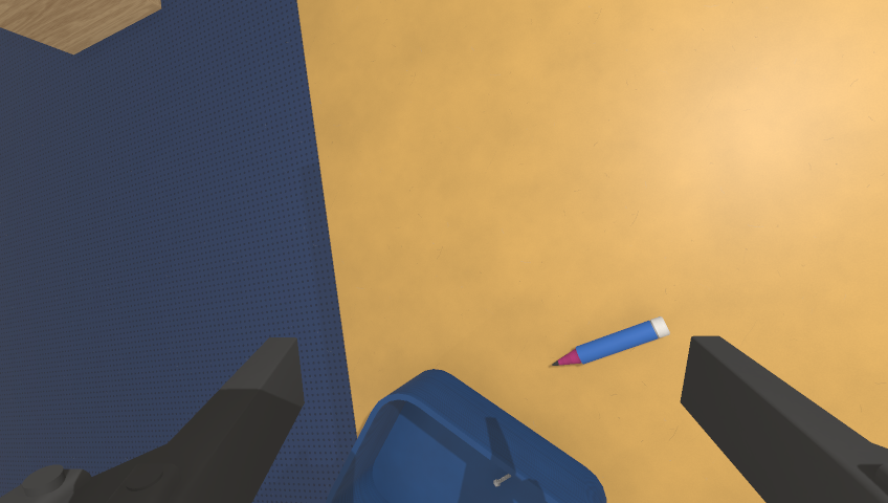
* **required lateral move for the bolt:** Right.
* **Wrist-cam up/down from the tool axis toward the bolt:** Down.
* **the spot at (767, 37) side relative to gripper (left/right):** Right.
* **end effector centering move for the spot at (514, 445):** Right: 1.5 inches / down: 6.2 inches.
